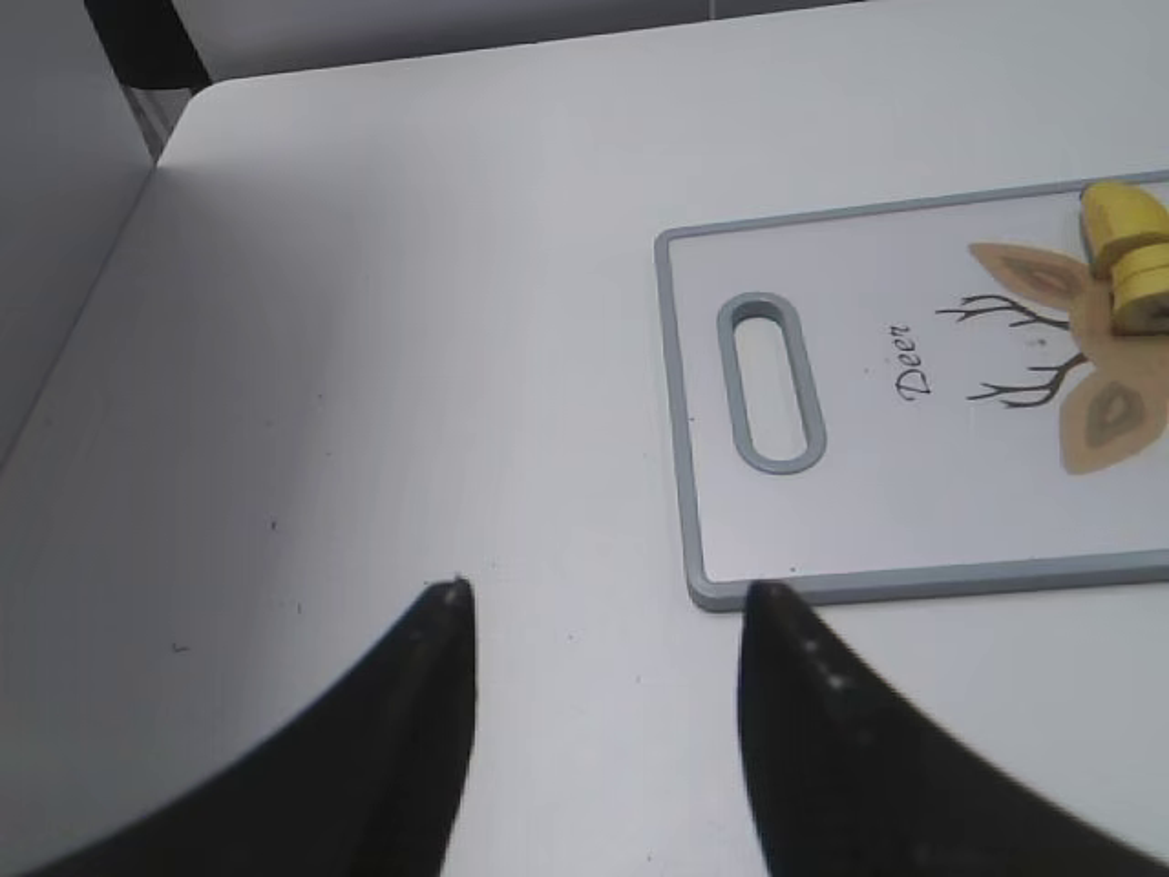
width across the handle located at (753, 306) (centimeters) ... 3.9
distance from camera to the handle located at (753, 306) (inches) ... 17.6
